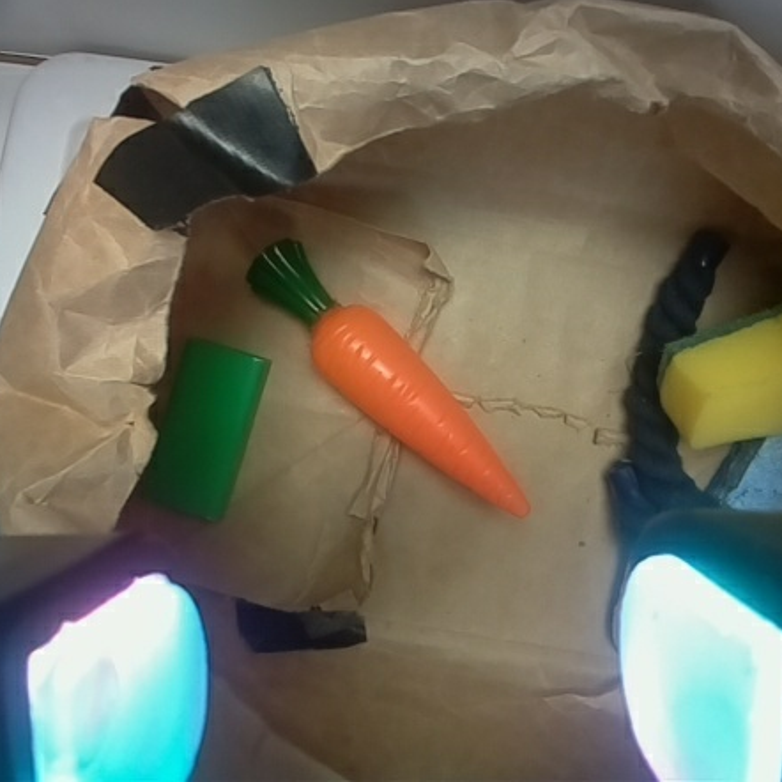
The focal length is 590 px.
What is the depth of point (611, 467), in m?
0.224
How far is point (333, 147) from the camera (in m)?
0.120
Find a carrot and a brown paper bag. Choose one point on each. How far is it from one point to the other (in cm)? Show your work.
Carrot: pixel (360, 352), depth: about 19.9 cm
Brown paper bag: pixel (521, 161), depth: about 20.2 cm
Offset in the image plane: about 8.7 cm
Depth offset = 20.2 - 19.9 = 0.3 cm
Distance = sqrt(offset in the image plane^2 + depth offset^2) = sqrt(8.7^2 + 0.3^2) = 8.7 cm
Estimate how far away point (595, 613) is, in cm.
22.7
